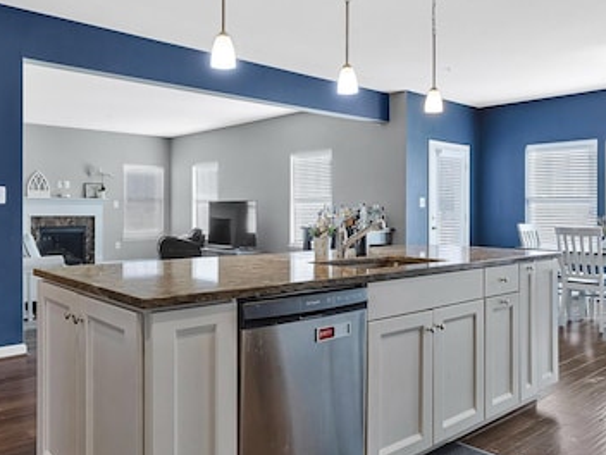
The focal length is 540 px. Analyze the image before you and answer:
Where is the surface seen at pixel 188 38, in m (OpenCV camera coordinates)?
(-1.00, -1.64, 4.64)

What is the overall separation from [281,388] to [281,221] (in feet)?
22.1

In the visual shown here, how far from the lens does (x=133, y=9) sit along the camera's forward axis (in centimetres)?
398

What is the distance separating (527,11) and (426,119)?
2.99 meters

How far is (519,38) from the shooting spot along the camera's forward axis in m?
4.83

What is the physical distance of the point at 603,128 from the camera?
681 centimetres

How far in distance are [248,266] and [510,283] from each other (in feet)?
4.67

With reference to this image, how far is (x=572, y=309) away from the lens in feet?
19.4

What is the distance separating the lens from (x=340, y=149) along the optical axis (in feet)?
25.1

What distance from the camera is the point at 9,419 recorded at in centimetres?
288

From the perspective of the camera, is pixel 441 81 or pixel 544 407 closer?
pixel 544 407

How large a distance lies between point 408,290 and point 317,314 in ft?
1.81

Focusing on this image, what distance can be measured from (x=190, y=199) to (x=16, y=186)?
6.33m

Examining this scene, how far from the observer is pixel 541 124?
7417 mm

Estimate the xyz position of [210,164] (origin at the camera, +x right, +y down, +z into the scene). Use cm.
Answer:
(-170, -116, 988)

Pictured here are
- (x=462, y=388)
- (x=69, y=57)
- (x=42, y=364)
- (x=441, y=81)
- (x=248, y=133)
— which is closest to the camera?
(x=42, y=364)

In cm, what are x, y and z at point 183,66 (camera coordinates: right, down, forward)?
(-110, -147, 488)

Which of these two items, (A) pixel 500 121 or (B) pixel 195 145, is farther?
(B) pixel 195 145

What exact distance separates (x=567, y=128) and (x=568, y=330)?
9.96ft

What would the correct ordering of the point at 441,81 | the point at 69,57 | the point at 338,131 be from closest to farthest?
the point at 69,57 → the point at 441,81 → the point at 338,131

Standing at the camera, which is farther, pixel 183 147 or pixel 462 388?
pixel 183 147

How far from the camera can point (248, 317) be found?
1.75 metres

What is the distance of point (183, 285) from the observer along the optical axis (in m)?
1.78
